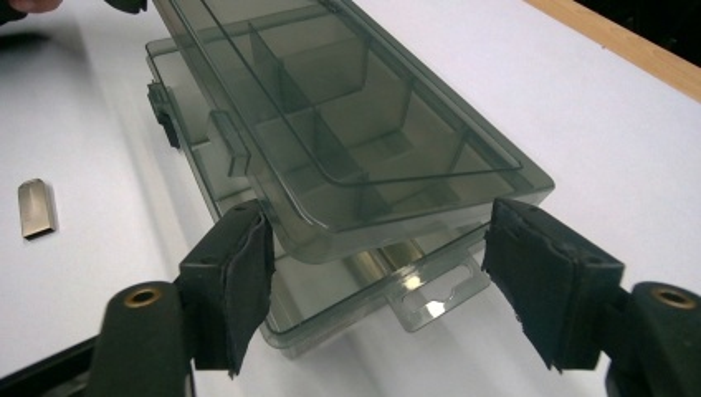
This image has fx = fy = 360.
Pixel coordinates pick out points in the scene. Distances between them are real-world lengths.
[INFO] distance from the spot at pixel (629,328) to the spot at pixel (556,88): 27.0 cm.
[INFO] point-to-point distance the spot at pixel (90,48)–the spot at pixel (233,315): 30.3 cm.
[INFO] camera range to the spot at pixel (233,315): 6.8 cm.
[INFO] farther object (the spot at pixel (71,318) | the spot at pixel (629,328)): The spot at pixel (71,318).
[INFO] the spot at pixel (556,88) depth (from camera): 28.0 cm.
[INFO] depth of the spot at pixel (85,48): 27.2 cm.
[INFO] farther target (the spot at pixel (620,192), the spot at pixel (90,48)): The spot at pixel (90,48).
